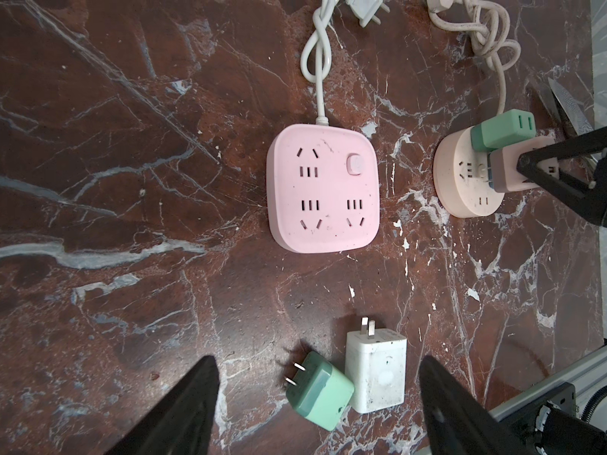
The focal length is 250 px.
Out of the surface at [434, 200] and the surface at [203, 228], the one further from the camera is the surface at [434, 200].
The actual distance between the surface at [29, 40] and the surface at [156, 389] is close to 8.9in.
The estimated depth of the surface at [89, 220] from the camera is 7.1in.
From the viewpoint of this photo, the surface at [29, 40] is 6.7in away.
